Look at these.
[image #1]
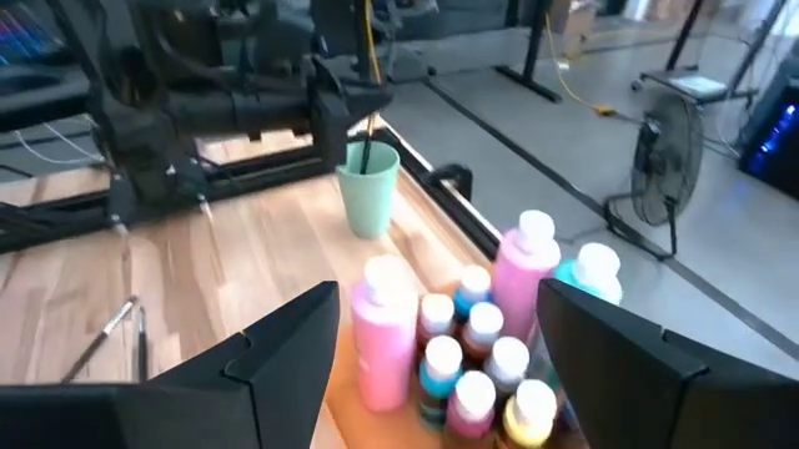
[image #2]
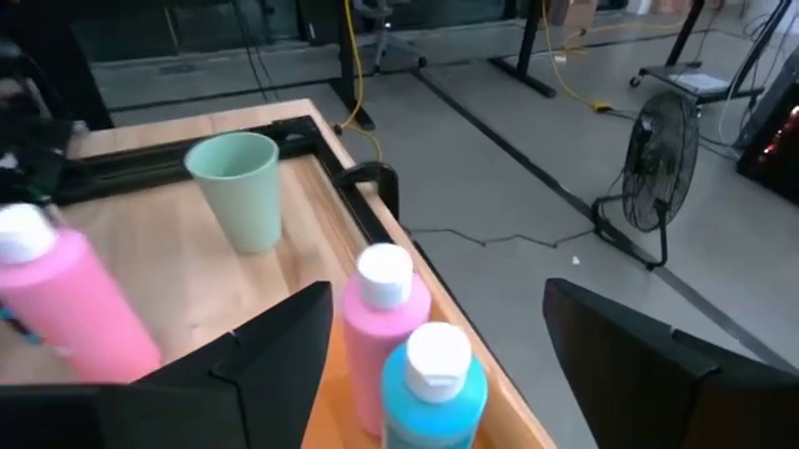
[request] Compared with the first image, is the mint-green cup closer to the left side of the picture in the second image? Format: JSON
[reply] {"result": "yes"}
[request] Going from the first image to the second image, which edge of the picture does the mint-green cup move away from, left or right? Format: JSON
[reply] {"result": "right"}
